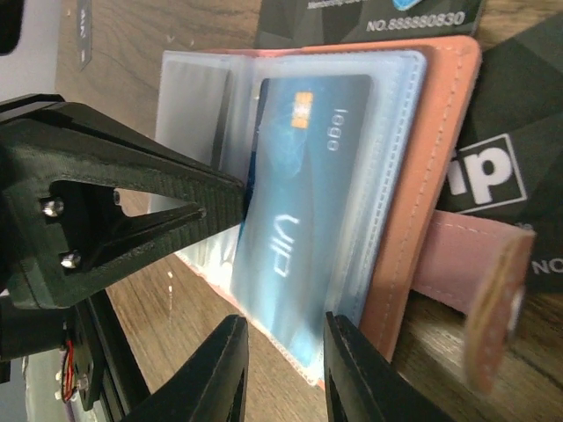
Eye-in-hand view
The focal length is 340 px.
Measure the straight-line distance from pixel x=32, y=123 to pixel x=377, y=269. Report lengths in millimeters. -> approximately 115 mm
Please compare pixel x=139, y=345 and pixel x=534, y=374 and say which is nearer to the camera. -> pixel x=534, y=374
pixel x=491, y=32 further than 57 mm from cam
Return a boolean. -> true
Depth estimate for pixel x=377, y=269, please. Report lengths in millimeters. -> approximately 91 mm
